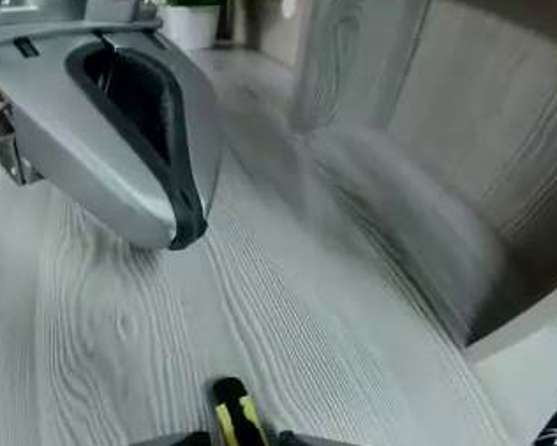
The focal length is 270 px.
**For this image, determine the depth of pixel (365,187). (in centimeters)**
around 23.1 cm

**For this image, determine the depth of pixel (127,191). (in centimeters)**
around 7.2 cm

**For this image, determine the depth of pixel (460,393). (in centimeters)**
around 11.3 cm

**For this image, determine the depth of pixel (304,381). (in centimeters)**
around 11.0 cm

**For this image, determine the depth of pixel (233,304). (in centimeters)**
around 13.6 cm

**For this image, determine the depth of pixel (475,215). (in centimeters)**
around 23.3 cm

